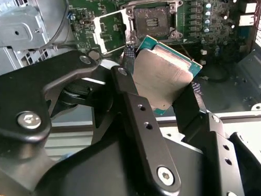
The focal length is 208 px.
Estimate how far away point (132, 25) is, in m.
0.351
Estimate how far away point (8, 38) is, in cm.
29.0
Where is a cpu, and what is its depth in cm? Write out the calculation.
Location: (167, 77)
Edge pixels: (134, 60), (181, 91)
Span in the image = √((181 − 134)² + (91 − 60)²) = 56 px
Actual span ≈ 3.9 cm
Distance = focal length × actual span / span in the image = 208 × 3.9 / 56 = 14.5 cm
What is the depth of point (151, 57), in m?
0.134
